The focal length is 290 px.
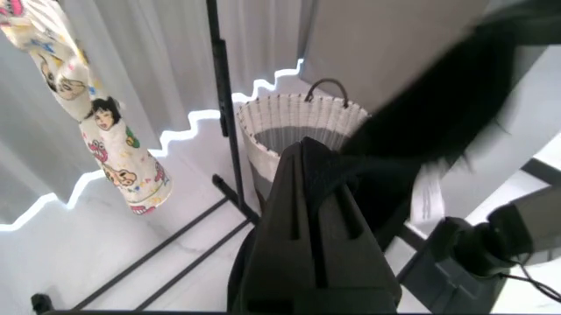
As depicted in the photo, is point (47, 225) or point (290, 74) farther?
point (290, 74)

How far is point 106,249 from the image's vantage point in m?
1.032

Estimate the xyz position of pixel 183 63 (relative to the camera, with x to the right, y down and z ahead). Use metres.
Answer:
(-0.415, -0.416, 1.241)

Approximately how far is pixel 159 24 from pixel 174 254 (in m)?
0.859

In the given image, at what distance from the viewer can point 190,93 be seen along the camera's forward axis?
1361 mm

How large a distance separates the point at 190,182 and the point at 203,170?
0.083m

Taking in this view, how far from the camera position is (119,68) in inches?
41.26

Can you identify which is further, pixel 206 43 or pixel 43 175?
pixel 206 43

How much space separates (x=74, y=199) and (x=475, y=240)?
1349 mm

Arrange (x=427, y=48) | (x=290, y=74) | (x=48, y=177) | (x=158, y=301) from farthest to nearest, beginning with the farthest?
(x=290, y=74), (x=427, y=48), (x=48, y=177), (x=158, y=301)

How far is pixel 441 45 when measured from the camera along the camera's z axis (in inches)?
47.73

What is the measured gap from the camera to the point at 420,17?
122.2 cm

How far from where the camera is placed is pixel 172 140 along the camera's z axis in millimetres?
1381

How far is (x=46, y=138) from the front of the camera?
3.320 feet

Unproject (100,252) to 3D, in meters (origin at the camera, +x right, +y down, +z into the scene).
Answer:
(-0.645, 0.340, 1.024)

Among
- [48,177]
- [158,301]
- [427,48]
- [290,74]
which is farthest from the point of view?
[290,74]

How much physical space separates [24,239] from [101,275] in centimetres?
34.1

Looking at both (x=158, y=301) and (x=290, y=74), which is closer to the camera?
(x=158, y=301)

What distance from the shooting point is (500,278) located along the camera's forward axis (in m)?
0.537

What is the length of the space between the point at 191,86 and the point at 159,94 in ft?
0.550

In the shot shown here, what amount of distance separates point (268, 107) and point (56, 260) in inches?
36.27

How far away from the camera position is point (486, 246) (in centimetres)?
49.4

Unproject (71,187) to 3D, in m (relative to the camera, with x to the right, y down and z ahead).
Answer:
(-0.846, 0.119, 1.155)
